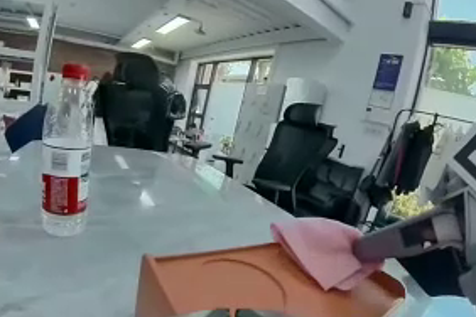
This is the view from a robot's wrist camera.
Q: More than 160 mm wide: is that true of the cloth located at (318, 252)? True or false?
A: false
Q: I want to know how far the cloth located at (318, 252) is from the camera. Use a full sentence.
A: Judging by eye, the cloth located at (318, 252) is 256 mm from the camera.
